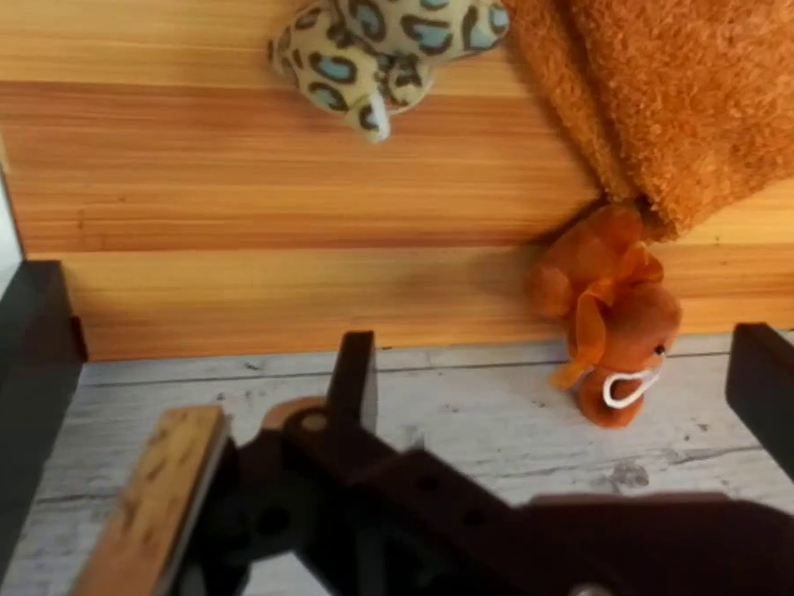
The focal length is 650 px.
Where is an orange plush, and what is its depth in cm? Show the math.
Pixel: (618, 306)
Opposite edges: (566, 232), (642, 402)
Span in the image = √((642 - 566)² + (402 - 232)²) = 186 px
Real span ≈ 6.9 cm
Depth = focal length × real span / span in the image = 650 × 6.9 / 186 = 24.1 cm
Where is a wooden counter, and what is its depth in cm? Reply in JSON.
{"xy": [284, 173], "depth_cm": 21.9}
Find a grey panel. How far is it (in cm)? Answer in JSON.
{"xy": [488, 405], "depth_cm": 25.5}
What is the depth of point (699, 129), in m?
0.215
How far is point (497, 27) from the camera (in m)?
0.173
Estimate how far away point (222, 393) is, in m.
0.246
